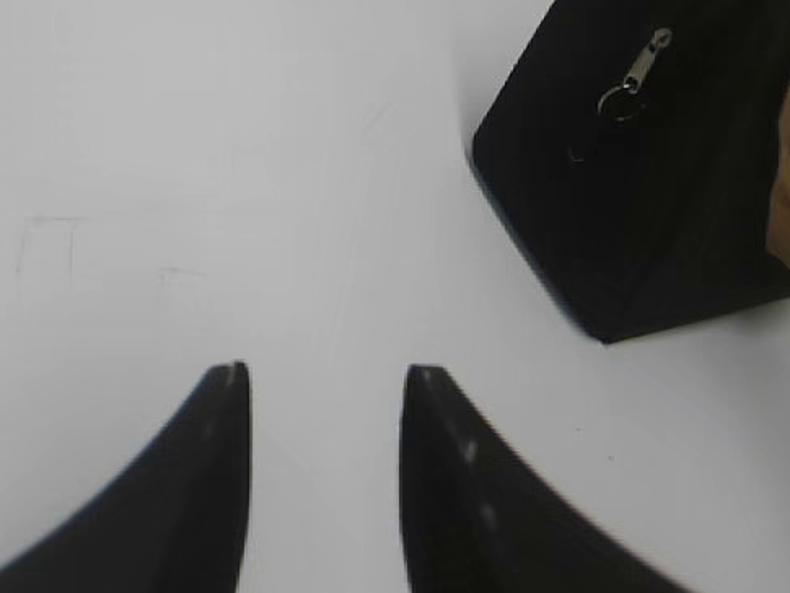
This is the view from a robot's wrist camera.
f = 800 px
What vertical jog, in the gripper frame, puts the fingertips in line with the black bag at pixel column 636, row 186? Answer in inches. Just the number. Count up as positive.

-1.5

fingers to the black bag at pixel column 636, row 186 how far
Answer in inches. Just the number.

10.5

